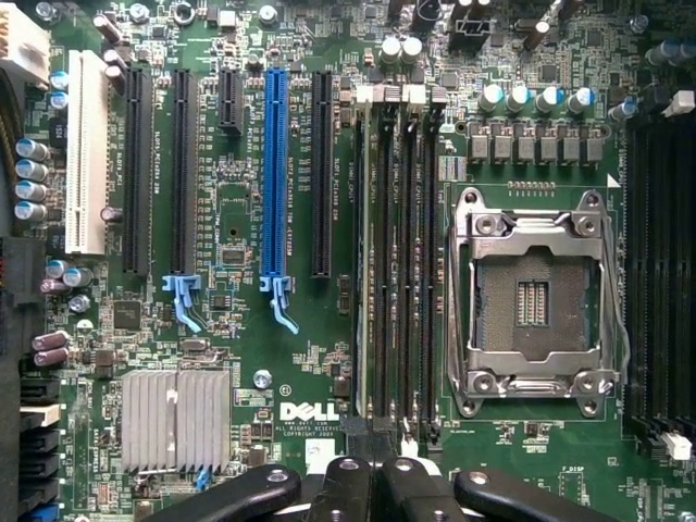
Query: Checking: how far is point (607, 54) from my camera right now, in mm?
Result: 197
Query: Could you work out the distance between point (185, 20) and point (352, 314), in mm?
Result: 155
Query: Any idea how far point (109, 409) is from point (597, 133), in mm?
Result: 257
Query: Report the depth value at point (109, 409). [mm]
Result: 192
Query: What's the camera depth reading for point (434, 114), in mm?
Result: 182
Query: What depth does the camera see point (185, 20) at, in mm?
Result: 194
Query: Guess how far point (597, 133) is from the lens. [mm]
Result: 196
